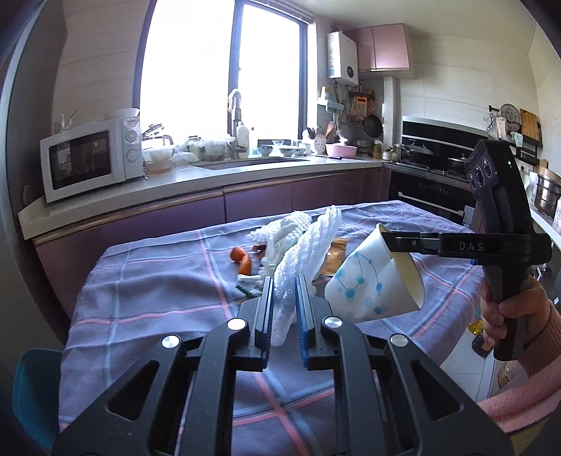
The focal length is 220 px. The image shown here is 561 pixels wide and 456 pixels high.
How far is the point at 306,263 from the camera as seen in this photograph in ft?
0.478

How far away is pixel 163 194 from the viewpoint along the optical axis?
1.950ft

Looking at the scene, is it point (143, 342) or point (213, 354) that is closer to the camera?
point (213, 354)

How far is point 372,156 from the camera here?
1973 mm

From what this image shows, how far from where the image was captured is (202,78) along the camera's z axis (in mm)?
1088

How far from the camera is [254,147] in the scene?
4.420ft

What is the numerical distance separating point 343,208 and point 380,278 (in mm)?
476

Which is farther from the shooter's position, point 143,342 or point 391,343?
point 143,342

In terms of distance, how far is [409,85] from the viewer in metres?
1.515

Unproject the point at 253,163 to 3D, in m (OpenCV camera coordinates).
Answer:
(-0.176, -0.382, 1.259)

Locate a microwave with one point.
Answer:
(87, 158)

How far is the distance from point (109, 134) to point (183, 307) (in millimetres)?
705

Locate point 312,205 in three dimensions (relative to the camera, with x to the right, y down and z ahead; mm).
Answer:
(148, -107, 1085)

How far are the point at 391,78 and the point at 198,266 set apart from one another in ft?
7.580

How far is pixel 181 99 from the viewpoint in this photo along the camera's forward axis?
1.058 metres

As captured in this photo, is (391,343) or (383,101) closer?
(391,343)

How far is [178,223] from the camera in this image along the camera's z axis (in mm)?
654

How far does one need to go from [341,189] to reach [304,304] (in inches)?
48.13
